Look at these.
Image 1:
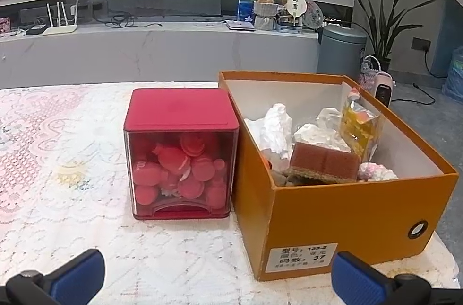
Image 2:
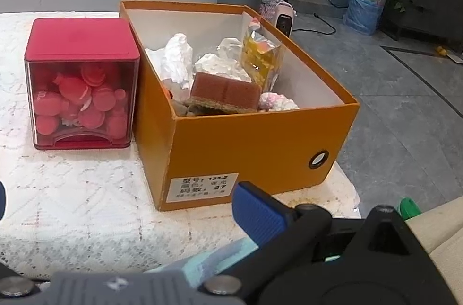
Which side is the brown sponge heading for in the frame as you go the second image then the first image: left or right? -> right
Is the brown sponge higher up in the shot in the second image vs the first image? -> yes
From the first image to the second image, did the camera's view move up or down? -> down
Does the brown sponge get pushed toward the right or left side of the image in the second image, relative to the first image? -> left
